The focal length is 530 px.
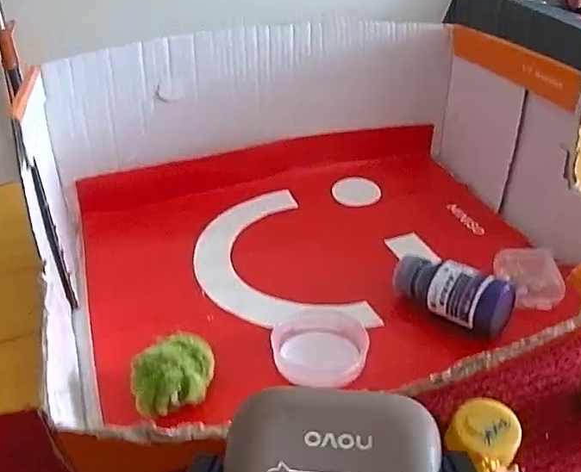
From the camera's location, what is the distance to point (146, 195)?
337mm

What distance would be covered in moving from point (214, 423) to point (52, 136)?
0.206 m

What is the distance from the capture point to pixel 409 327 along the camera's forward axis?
24.8 cm

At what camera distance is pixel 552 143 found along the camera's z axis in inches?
11.12

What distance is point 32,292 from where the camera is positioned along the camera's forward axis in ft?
0.939

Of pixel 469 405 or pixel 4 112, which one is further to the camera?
pixel 4 112

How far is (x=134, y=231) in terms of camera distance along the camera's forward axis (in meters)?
0.319

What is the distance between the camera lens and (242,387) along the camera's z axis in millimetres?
217

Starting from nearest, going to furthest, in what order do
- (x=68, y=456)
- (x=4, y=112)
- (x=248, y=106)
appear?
(x=68, y=456), (x=248, y=106), (x=4, y=112)

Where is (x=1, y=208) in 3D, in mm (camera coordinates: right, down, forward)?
(-227, -30, 368)

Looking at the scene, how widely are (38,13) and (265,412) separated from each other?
51.23 inches

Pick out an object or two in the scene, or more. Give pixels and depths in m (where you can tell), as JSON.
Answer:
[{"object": "small clear container", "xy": [529, 276]}, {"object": "clear round lid", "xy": [320, 346]}, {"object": "green pom-pom", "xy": [171, 376], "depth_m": 0.191}, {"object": "yellow disc", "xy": [484, 437], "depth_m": 0.184}, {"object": "dark blue bottle", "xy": [456, 295], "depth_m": 0.233}]

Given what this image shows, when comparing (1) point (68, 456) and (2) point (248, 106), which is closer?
(1) point (68, 456)

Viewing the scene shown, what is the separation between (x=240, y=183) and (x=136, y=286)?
0.370ft

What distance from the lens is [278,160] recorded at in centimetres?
35.8

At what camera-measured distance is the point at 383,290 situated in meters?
0.273

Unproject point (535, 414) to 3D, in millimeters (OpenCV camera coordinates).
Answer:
(110, 77, 206)

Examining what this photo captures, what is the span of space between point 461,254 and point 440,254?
1.3 centimetres
